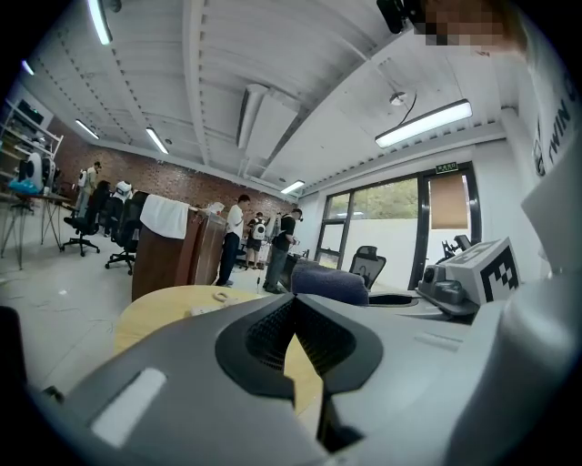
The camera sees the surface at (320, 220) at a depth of 396 centimeters.
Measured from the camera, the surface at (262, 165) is 335 centimeters away.
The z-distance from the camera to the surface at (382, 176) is 234 centimeters.
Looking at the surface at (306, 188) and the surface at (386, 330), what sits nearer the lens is the surface at (386, 330).
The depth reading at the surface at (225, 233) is 189 centimeters.
